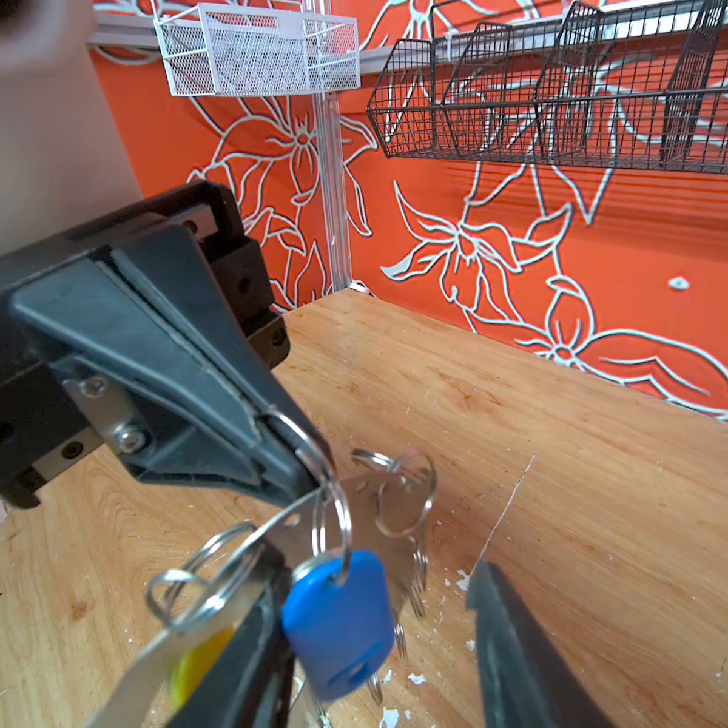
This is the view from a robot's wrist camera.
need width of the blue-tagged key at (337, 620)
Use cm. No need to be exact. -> 2 cm
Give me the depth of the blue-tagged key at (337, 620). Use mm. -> 82 mm
